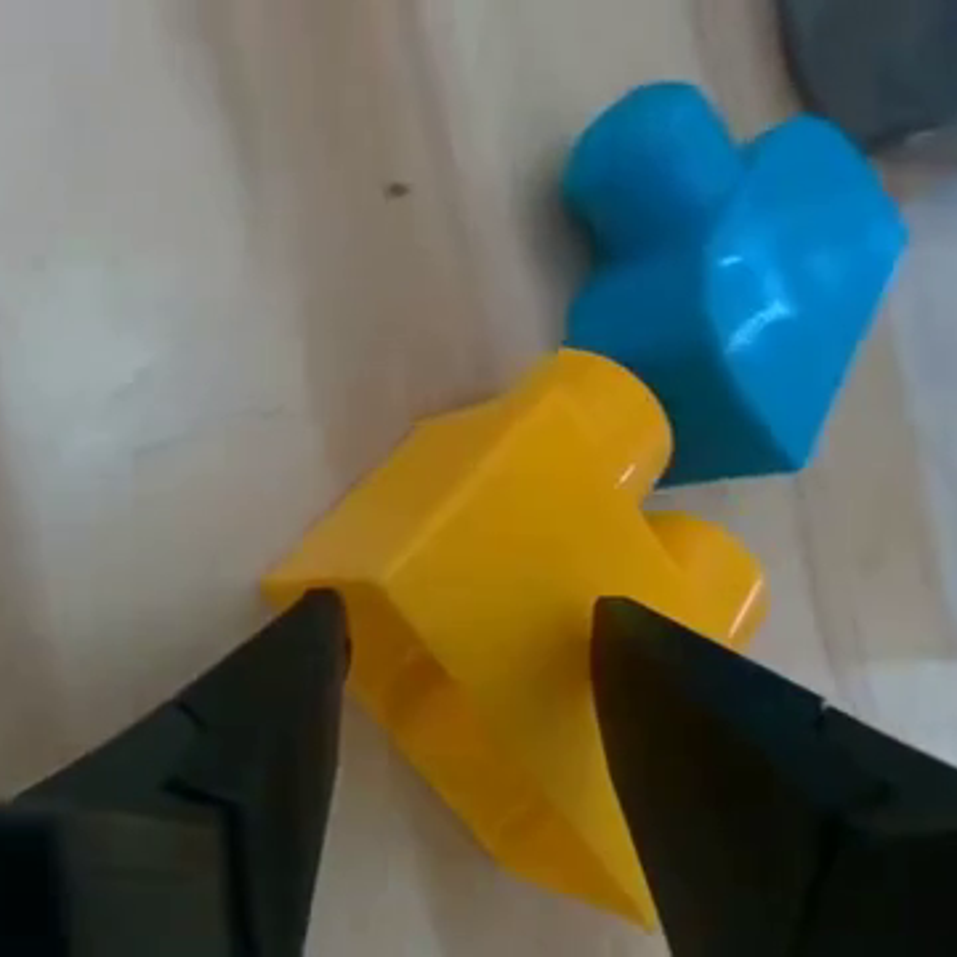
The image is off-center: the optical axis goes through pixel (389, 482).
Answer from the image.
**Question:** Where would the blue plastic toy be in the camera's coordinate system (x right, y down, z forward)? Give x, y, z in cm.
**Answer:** 5.8, -3.9, 13.7

